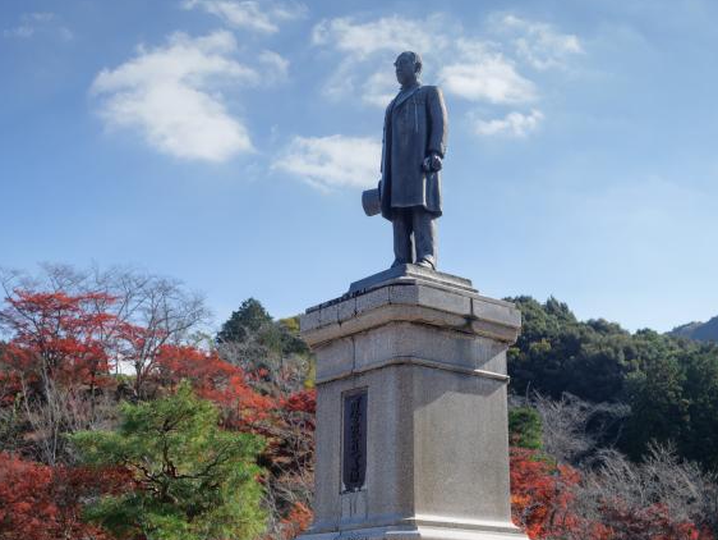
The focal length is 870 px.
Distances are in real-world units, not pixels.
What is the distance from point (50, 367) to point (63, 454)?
3.45 metres

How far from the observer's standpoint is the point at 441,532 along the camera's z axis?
5.29m

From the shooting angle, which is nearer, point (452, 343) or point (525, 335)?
point (452, 343)

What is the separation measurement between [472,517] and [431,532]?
0.48 m

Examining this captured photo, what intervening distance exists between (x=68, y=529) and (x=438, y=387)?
12.2 metres

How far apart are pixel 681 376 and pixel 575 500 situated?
29.8ft

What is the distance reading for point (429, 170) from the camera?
6615 mm

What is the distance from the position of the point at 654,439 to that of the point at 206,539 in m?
15.8

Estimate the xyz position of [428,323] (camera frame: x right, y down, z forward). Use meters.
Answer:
(0.46, 0.35, 5.78)

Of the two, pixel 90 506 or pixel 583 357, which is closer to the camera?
pixel 90 506

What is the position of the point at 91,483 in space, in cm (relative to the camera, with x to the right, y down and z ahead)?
(-479, 381, 1558)

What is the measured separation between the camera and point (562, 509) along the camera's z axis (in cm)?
1935

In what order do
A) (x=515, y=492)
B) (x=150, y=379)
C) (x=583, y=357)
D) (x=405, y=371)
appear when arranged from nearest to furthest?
(x=405, y=371)
(x=515, y=492)
(x=150, y=379)
(x=583, y=357)

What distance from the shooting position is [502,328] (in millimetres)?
6154

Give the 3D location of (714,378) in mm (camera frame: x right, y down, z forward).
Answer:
(11015, 3343, 26923)

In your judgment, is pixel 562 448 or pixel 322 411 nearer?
pixel 322 411

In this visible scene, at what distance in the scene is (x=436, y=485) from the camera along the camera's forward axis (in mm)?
5510

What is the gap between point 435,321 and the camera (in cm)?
579

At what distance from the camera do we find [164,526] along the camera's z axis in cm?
1252

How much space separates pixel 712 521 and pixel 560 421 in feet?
44.8

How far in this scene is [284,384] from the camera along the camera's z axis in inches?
1057

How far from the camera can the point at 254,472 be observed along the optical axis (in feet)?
43.8

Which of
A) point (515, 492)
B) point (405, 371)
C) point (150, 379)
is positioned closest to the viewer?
point (405, 371)
